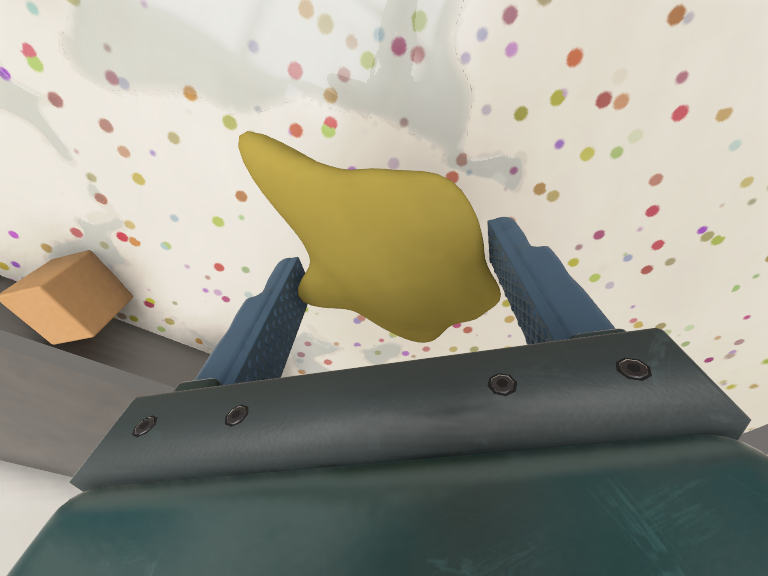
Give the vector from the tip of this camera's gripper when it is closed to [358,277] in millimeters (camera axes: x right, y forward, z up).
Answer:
(-14, -22, -10)

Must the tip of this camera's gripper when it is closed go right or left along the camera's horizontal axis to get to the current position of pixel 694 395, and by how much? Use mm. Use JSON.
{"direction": "right", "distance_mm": 41}

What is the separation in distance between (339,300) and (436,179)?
6.2 cm

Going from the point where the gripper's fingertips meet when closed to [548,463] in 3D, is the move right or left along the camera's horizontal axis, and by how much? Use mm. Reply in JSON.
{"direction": "right", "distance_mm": 18}

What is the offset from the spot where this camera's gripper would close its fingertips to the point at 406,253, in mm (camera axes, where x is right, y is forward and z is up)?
(4, -23, 0)

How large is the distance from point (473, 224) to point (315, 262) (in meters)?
0.064

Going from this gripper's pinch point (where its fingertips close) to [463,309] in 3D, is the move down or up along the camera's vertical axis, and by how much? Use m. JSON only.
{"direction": "down", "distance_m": 0.023}

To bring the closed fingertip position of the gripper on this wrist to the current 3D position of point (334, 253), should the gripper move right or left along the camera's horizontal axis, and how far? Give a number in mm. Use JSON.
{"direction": "left", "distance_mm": 23}

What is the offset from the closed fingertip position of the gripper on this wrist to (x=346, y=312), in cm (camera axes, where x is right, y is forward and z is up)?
(-3.8, 14.4, -3.5)

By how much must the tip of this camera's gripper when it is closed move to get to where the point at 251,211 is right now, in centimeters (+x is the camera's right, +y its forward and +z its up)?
(-9.9, 8.8, 4.1)

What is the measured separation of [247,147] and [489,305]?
0.117 m

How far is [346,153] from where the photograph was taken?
21.4 centimetres

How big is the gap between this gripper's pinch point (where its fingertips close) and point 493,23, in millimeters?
135

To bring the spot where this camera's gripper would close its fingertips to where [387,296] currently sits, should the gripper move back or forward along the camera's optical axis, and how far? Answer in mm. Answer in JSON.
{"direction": "back", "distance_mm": 20}

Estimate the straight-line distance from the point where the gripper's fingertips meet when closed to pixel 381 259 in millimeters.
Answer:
26

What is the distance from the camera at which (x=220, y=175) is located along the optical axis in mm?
225

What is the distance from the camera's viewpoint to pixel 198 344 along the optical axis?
0.328 meters

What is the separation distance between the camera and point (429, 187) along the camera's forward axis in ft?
0.392

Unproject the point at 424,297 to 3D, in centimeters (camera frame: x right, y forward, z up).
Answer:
(1.6, 13.6, -0.4)

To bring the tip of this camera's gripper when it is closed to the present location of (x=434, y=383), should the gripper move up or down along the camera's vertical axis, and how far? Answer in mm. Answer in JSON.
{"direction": "down", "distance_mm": 31}
